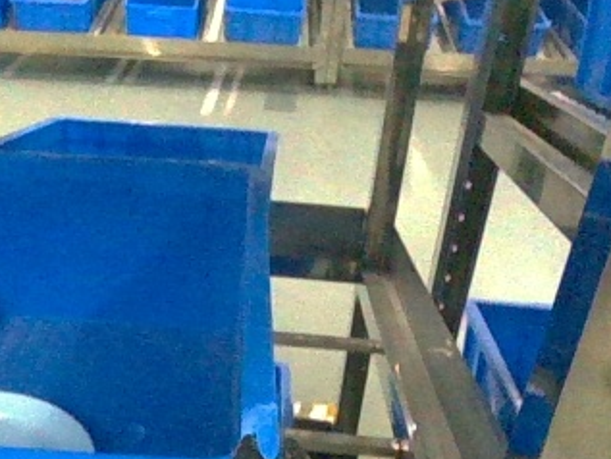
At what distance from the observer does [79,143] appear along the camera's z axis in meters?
1.07

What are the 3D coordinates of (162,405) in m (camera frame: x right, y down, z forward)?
(-0.114, 0.142, 0.602)

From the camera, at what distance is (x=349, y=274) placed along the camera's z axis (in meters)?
1.15

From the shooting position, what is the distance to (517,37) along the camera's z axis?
97.9 centimetres

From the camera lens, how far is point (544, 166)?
0.82m

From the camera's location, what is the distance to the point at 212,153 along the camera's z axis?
111.2 centimetres

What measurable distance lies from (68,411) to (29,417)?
4.8 centimetres

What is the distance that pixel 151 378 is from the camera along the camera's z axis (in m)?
0.63

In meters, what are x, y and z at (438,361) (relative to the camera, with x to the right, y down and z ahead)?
(0.137, 0.140, 0.831)

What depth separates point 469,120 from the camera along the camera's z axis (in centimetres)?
102.5

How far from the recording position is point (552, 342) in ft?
1.22

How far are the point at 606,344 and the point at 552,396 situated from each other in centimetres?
3.8

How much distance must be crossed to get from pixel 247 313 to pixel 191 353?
0.28 metres

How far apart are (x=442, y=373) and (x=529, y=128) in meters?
0.34

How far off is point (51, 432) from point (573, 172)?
0.55 m

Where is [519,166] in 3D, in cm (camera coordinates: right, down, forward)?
(22.9, -6.6, 88.8)

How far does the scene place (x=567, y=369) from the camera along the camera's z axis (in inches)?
14.14
